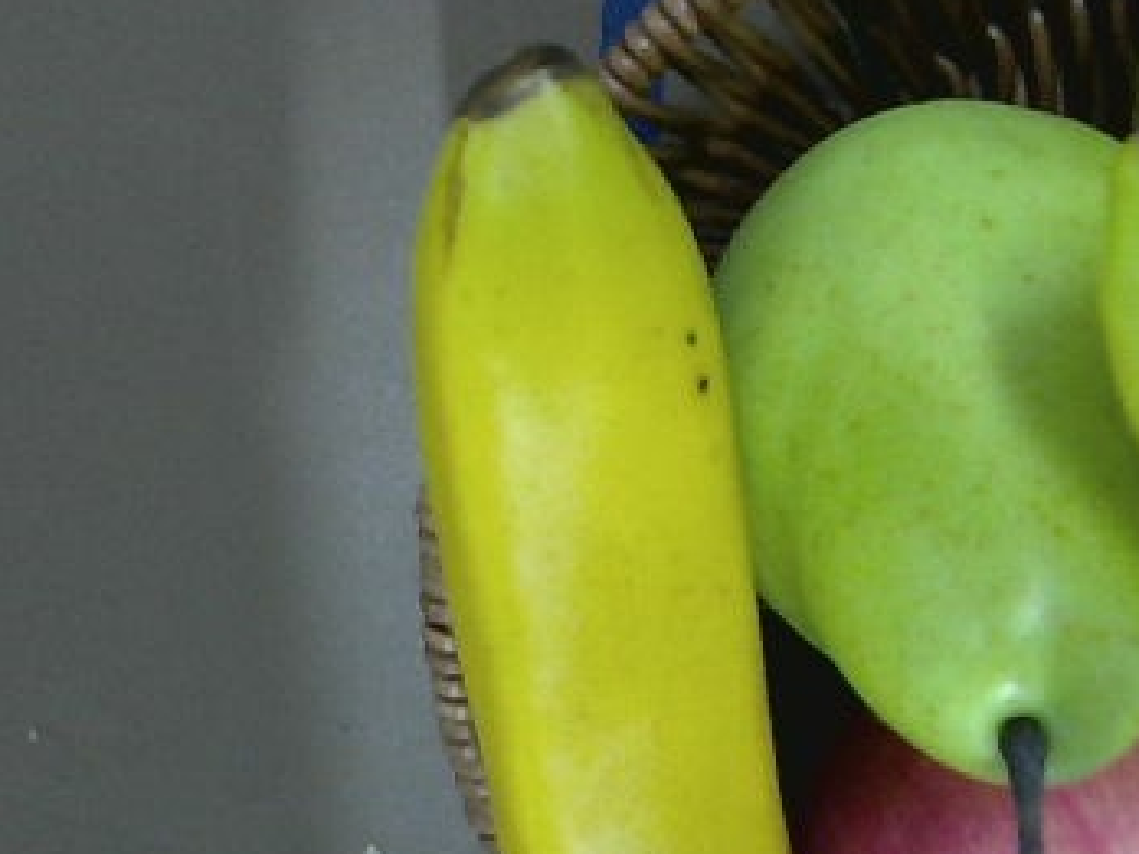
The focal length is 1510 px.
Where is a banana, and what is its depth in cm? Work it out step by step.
Pixel: (574, 404)
Opposite edges: (451, 589), (745, 542)
Span in the image = sqrt((745 - 451)^2 + (589 - 542)^2) = 298 px
Actual span: about 3.4 cm
Depth = focal length * actual span / span in the image = 1510 * 3.4 / 298 = 17.2 cm
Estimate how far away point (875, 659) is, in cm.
16.2
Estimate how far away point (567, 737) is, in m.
0.176
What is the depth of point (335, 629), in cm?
25.9
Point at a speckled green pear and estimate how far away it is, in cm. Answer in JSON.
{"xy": [967, 534], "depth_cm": 15.6}
